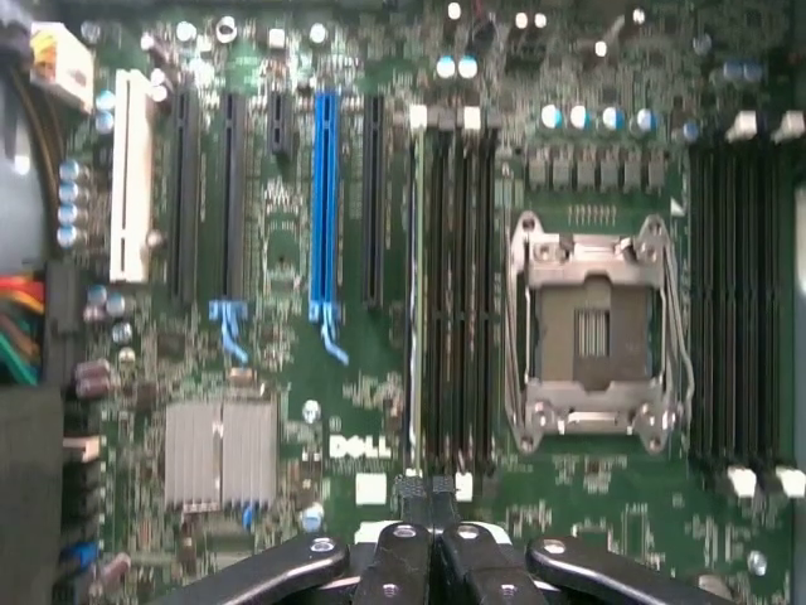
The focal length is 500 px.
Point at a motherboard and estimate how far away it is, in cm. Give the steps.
Position in the image: (384, 245)
Edge pixels: (64, 302), (792, 302)
Apparent size = 792 - 64 = 728 px
True size ~ 31.0 cm
Distance = focal length * true size / apparent size = 500 * 31.0 / 728 = 21.3 cm
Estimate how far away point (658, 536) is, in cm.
21.4
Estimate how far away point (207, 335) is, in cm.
21.4
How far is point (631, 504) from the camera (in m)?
0.214
